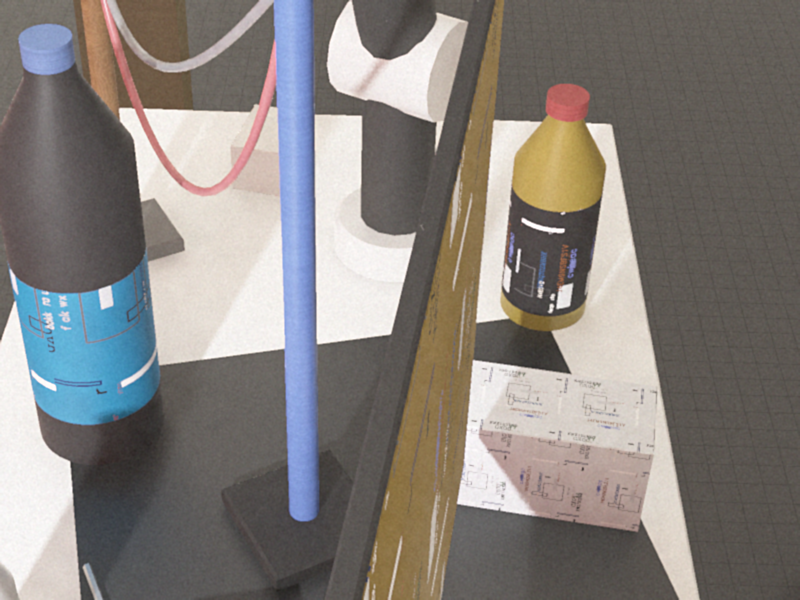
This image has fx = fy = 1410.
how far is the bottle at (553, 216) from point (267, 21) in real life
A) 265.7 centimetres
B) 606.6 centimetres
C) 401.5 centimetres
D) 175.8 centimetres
D) 175.8 centimetres
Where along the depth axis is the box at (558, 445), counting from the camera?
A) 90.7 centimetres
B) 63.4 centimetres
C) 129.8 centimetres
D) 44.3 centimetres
A) 90.7 centimetres
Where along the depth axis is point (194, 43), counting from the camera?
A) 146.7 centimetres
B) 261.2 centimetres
B) 261.2 centimetres
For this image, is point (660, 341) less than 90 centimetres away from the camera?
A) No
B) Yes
A) No
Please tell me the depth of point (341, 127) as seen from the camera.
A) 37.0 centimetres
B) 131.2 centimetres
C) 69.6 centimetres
B) 131.2 centimetres
